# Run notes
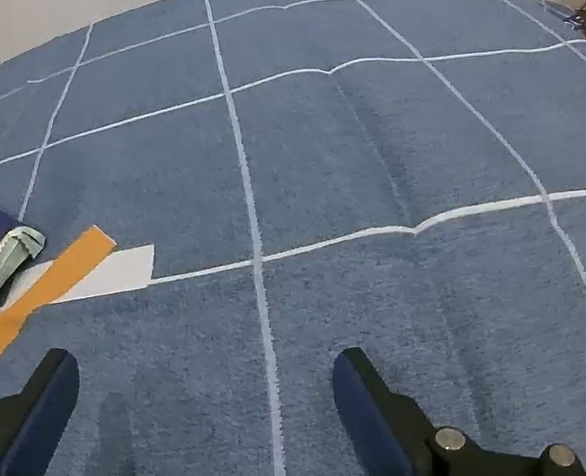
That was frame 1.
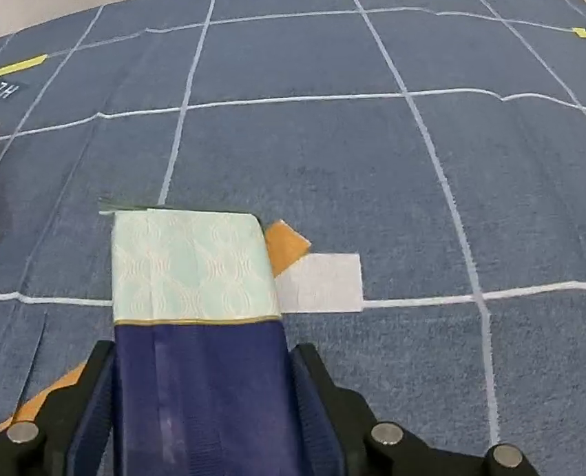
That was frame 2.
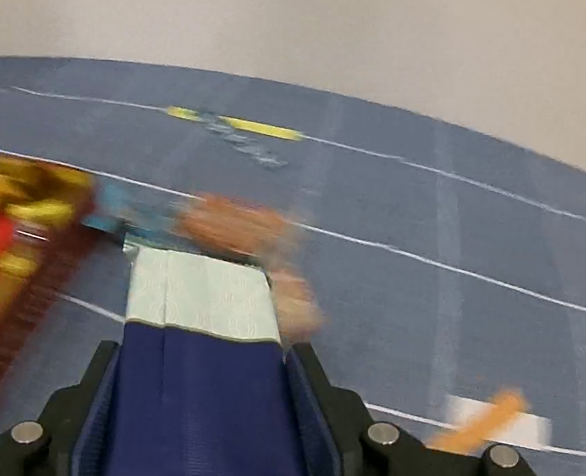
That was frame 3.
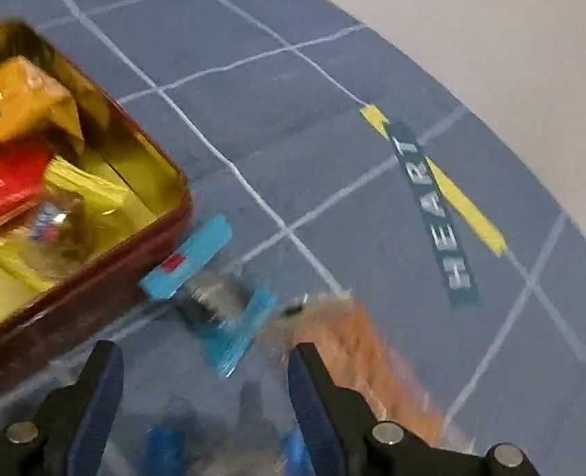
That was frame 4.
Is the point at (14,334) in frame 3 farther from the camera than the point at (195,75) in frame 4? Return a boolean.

false

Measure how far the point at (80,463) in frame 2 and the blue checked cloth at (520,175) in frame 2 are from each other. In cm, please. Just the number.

20.0

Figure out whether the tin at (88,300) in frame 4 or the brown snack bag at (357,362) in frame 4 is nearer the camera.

tin

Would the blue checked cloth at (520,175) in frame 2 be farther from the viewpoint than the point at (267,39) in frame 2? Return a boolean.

false

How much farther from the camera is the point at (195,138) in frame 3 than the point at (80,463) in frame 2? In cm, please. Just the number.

33.7

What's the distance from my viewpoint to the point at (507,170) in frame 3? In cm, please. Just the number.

42.0

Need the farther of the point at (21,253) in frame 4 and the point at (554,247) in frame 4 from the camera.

point at (554,247) in frame 4

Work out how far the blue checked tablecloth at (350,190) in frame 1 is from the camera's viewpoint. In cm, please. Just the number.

17.3

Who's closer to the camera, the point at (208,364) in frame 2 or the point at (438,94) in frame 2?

point at (208,364) in frame 2

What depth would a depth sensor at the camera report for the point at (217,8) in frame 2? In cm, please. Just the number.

32.4

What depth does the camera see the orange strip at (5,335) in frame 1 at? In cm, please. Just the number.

14.6

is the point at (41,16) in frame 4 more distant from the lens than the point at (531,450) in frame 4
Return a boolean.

true

